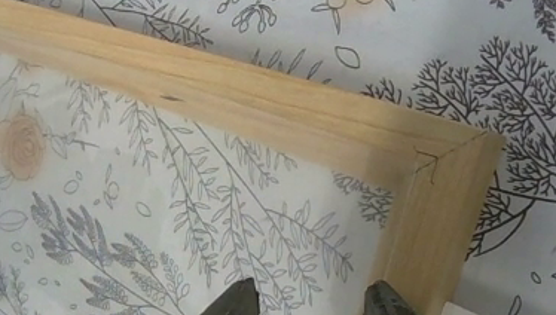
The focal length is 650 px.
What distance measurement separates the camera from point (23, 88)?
0.26 metres

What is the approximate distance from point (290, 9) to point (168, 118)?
56mm

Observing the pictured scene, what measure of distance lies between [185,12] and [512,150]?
11.6 centimetres

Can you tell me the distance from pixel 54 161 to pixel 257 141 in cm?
9.8

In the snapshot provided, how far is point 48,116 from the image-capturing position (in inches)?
9.96

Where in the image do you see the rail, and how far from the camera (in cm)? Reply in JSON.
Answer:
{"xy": [167, 76], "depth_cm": 20.3}

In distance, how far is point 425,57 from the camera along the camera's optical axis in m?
0.16

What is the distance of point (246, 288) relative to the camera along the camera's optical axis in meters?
0.14

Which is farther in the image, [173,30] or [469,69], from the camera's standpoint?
[173,30]

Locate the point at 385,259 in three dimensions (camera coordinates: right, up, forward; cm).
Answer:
(2.8, -2.6, 16.4)

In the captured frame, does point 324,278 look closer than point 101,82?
Yes

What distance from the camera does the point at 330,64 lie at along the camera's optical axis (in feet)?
0.59

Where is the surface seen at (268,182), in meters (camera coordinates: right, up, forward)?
(-0.003, -0.007, 0.190)

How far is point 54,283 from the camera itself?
246 millimetres

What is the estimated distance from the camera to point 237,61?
184mm

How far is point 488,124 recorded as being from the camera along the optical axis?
0.15 m

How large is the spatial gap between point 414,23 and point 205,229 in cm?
8.9

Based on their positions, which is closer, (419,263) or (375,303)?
(375,303)
